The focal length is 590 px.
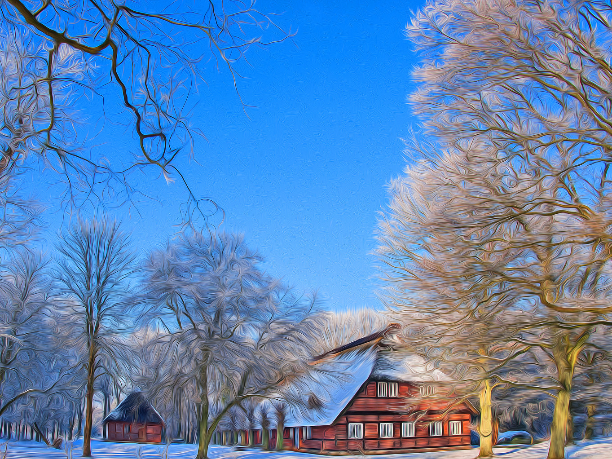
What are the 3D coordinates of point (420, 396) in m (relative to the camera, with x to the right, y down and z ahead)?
(3.89, 5.72, 20.42)

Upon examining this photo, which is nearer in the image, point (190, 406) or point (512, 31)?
point (512, 31)

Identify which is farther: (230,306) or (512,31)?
(230,306)

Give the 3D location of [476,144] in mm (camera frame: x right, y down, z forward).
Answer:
(4090, -2040, 14483)

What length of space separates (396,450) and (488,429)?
8020 mm

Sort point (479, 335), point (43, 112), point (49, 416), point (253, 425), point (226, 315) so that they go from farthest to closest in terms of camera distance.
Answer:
1. point (49, 416)
2. point (253, 425)
3. point (226, 315)
4. point (43, 112)
5. point (479, 335)

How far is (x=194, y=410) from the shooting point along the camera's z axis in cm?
2938

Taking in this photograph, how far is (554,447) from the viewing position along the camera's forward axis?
1913 centimetres

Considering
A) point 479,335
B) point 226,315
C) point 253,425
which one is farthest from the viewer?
point 253,425

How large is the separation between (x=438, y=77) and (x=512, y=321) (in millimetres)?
5960

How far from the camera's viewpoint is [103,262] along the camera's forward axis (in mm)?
27604

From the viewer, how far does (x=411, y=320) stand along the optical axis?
1537 centimetres

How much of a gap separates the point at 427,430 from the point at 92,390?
18188mm

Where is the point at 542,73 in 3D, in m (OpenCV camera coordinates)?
(5.44, -3.60, 14.01)

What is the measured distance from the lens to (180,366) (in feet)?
82.9

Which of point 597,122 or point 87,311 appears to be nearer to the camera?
point 597,122

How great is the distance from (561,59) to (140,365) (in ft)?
72.0

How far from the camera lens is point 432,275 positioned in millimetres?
13545

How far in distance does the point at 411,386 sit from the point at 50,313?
19.1 meters

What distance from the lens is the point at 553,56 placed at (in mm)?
13870

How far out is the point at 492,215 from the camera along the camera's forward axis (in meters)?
13.0

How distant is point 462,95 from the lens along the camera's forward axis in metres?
14.2

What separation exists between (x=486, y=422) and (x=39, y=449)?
89.9 ft
